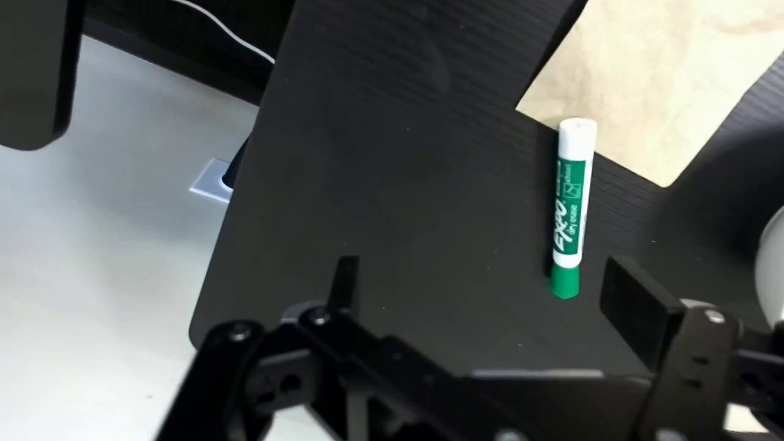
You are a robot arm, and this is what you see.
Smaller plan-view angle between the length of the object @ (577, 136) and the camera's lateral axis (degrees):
83
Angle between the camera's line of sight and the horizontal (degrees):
57
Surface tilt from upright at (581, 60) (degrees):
85
